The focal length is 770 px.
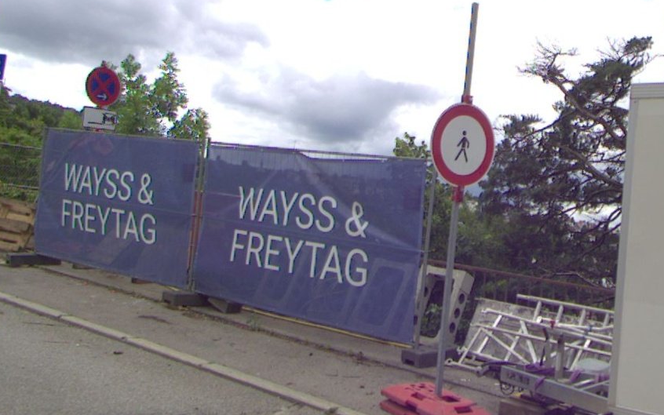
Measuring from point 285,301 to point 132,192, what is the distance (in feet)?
9.99

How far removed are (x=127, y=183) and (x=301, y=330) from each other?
3.37 metres

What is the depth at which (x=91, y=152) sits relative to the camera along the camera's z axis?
447 inches

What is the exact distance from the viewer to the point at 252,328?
349 inches

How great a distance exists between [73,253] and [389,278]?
5.60m

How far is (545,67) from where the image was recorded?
1108 centimetres

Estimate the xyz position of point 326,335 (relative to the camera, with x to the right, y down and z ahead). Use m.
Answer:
(-0.05, 1.37, 8.72)

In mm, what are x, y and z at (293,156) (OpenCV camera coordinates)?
(-411, -545, 8862)

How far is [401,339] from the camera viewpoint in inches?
303

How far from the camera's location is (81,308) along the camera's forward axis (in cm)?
921

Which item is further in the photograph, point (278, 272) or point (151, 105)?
point (151, 105)

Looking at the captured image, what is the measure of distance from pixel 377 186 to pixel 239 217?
6.96ft

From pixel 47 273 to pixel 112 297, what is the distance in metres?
1.98

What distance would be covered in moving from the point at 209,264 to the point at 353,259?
7.41ft

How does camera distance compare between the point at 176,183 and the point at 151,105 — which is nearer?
the point at 176,183

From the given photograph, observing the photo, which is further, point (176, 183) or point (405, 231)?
point (176, 183)

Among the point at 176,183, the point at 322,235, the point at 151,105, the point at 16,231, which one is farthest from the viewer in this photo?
the point at 151,105

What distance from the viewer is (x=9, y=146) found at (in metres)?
18.6

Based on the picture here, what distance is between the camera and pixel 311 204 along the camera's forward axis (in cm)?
859

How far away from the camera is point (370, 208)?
7.96 m

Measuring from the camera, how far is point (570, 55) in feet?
37.1

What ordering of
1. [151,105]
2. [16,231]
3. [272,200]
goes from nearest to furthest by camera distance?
[272,200] → [16,231] → [151,105]

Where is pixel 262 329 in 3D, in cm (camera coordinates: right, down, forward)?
(-75, 130, 880)
